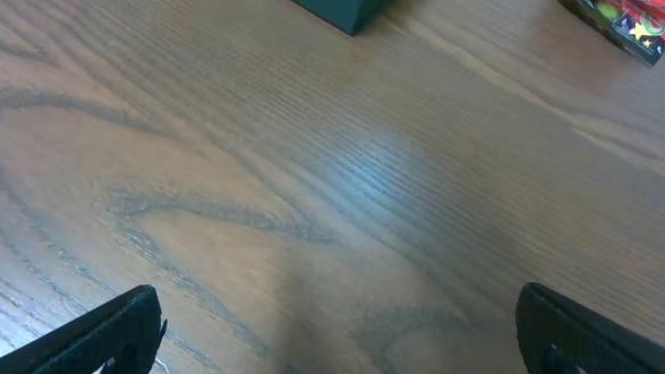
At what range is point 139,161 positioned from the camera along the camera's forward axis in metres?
0.194

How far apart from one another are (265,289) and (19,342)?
0.100 meters

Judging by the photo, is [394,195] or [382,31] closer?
[394,195]

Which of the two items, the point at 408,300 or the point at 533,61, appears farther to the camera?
the point at 533,61

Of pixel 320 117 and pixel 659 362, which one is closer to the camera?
pixel 659 362

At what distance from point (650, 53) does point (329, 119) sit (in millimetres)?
322

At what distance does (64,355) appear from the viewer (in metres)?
0.066

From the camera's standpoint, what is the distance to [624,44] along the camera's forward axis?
1.109 feet

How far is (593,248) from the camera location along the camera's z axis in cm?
23.0

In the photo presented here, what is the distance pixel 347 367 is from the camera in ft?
0.561

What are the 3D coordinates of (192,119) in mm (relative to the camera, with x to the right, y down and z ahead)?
(-81, -39, 212)

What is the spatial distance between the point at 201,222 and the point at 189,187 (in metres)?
0.021

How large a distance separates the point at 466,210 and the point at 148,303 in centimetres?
18.3

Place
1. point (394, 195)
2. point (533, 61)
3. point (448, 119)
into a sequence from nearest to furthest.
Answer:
point (394, 195) → point (448, 119) → point (533, 61)

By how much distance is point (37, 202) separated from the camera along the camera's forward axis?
0.175 m

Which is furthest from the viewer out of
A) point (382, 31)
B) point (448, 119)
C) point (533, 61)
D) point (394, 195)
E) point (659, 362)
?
point (533, 61)

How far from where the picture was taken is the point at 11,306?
0.155m

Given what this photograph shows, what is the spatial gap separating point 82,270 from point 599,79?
39.5cm

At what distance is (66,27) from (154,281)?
17.2 cm

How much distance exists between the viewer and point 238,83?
0.757 ft

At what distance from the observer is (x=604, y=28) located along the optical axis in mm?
343

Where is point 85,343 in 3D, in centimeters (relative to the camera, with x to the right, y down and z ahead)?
(-4.7, 3.0, 7.1)

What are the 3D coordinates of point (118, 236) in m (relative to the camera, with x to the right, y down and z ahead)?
(-0.103, 0.024, 0.176)
